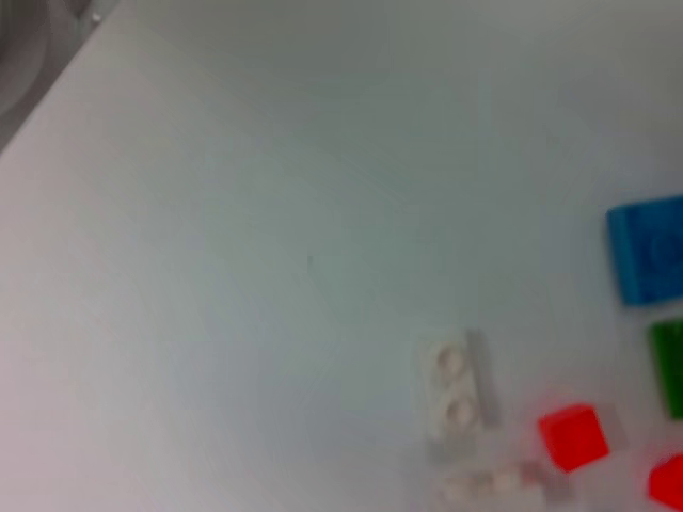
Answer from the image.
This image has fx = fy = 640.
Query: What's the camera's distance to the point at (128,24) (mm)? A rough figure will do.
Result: 207 millimetres
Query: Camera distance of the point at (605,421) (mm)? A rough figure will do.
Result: 213 millimetres
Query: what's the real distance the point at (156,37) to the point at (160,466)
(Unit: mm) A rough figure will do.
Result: 134 millimetres
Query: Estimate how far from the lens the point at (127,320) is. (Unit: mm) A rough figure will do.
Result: 200 millimetres
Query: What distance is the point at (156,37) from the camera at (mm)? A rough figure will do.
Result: 207 millimetres
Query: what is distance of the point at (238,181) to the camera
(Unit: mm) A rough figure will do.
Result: 207 millimetres
